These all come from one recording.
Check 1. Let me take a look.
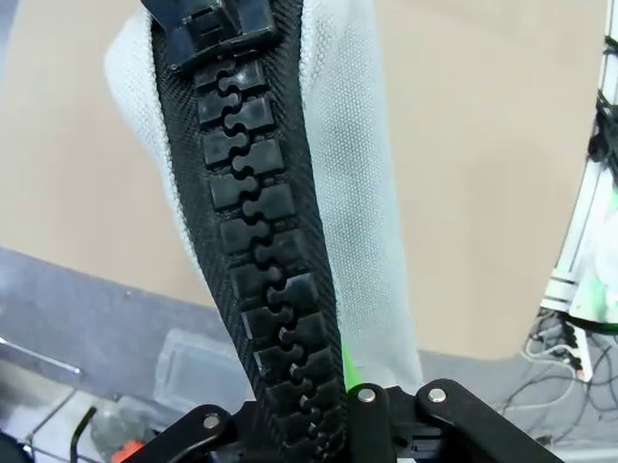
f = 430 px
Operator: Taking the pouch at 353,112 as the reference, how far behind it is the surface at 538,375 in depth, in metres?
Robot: 1.297 m
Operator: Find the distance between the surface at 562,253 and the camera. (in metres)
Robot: 0.556 m
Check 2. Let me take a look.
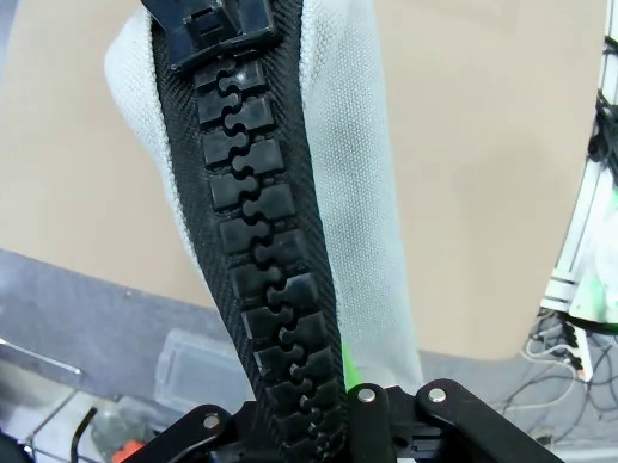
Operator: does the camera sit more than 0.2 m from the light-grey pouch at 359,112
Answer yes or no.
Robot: no
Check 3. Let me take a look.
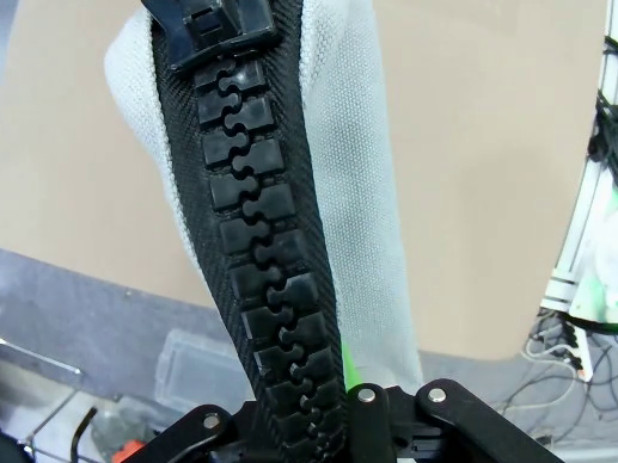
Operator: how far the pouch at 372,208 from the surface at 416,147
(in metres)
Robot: 0.276 m
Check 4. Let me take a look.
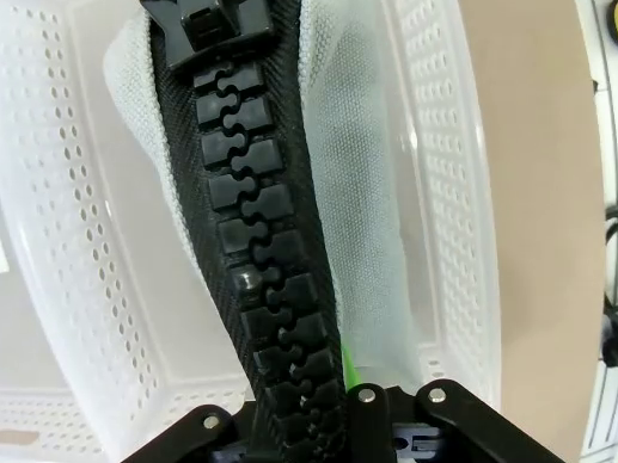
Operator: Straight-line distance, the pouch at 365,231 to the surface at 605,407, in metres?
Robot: 0.540 m
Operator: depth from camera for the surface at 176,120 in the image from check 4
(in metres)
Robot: 0.076 m
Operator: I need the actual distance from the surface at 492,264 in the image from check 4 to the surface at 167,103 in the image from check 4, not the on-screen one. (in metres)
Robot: 0.148 m
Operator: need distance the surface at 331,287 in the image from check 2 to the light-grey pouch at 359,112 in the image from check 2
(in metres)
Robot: 0.050 m
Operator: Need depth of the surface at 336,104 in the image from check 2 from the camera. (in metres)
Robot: 0.104 m
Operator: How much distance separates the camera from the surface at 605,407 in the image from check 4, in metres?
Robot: 0.441 m
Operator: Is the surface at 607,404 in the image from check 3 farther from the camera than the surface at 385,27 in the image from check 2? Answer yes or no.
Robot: yes
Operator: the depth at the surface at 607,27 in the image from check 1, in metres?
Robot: 0.481 m
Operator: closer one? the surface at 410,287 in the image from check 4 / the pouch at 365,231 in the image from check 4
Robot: the pouch at 365,231 in the image from check 4
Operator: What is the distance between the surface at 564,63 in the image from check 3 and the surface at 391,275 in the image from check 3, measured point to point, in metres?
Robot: 0.376 m
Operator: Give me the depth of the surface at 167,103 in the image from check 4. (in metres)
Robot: 0.076 m
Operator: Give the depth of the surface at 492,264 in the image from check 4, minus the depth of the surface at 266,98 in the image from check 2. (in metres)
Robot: 0.099 m
